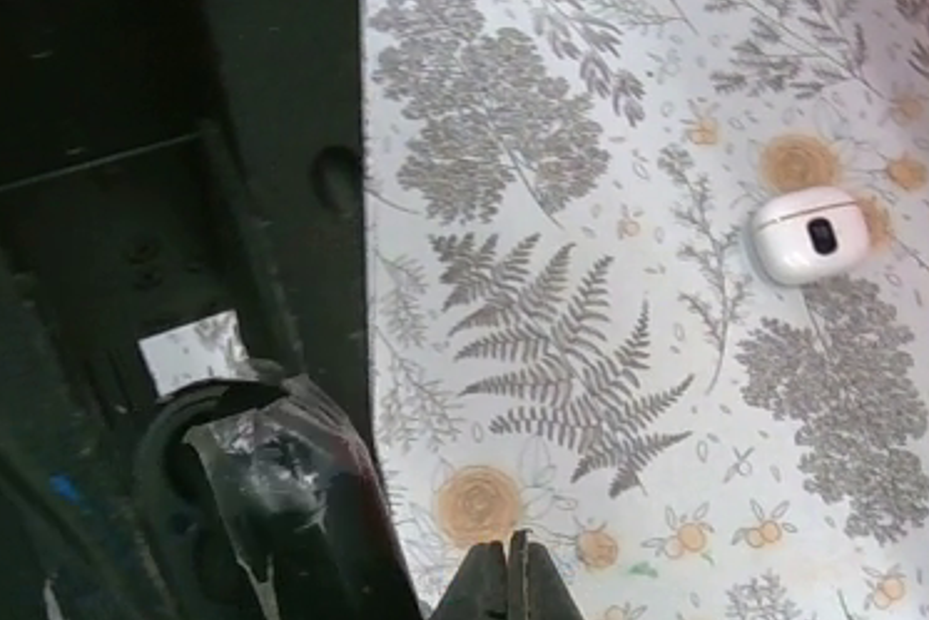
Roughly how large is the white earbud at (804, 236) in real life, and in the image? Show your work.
True size ≈ 5.4 cm
Edges: (753, 252), (863, 219)
Size in pixels = √((863 - 753)² + (252 - 219)²) = 115 px
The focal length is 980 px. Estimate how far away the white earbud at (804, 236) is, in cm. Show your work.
Distance from the camera = focal length × true size / size in pixels = 980 × 5.4 / 115 = 46.0 cm
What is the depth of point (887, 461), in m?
0.460
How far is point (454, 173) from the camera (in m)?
0.492
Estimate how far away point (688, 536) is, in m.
0.450
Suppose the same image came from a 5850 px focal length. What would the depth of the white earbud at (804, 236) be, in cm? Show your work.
Distance from the camera = focal length × true size / size in pixels = 5850 × 5.4 / 115 = 274.7 cm
